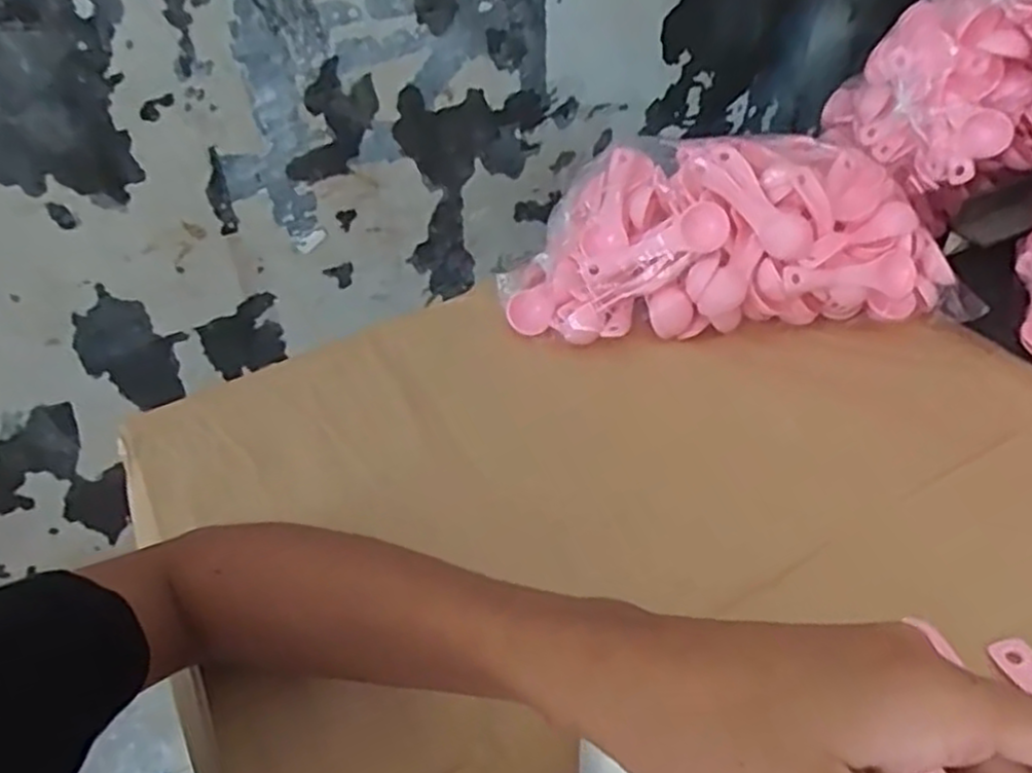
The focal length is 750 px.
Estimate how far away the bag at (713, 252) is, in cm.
59.6
